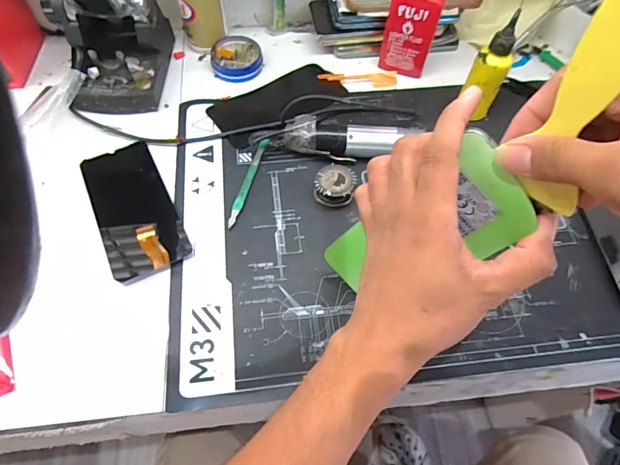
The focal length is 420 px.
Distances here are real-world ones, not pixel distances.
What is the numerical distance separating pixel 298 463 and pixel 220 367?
0.110 m

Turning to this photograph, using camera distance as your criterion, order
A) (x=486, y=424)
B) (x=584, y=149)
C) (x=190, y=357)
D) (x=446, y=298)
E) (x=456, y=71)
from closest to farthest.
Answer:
(x=584, y=149) → (x=446, y=298) → (x=190, y=357) → (x=456, y=71) → (x=486, y=424)

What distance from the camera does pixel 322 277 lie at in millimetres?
379

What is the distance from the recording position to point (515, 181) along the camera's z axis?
248 mm

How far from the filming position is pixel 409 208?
0.836 ft

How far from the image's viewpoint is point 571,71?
206 millimetres

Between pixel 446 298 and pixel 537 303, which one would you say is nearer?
pixel 446 298

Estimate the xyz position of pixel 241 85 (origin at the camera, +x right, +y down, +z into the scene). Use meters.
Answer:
(-0.084, -0.181, 0.511)

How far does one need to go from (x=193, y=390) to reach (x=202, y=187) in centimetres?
19.6

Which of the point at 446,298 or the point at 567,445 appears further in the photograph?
the point at 567,445

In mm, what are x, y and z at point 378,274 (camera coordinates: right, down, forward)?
(44, 27, 269)

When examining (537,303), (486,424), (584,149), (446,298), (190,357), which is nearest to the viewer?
(584,149)

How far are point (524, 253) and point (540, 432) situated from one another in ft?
1.481

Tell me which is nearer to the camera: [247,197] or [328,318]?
[328,318]

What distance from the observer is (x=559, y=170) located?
0.676 ft

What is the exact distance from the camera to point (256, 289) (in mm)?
371

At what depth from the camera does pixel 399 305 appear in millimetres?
251

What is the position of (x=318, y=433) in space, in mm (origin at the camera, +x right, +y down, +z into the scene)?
(5, 123, 255)

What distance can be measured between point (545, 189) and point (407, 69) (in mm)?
327

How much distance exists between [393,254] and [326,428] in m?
0.114

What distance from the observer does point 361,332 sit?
269 mm

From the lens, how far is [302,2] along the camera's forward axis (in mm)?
538

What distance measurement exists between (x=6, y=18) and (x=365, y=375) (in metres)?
0.541
